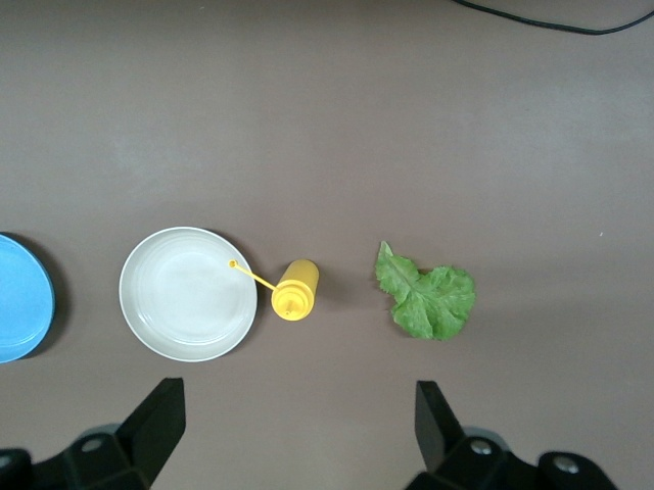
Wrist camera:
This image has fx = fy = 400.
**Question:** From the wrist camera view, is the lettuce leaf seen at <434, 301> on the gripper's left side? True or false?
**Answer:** False.

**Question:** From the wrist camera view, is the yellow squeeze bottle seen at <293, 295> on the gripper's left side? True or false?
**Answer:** True.

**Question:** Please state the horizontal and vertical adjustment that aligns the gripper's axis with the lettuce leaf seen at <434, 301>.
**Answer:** Right by 16.5 centimeters, down by 6.6 centimeters.

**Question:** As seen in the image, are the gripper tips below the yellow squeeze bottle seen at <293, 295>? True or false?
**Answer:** True.

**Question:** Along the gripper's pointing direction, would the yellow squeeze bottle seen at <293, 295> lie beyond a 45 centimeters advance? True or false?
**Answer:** False.

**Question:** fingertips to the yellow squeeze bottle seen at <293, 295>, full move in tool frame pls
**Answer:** Left by 2.6 centimeters, down by 2.4 centimeters, forward by 26.6 centimeters.

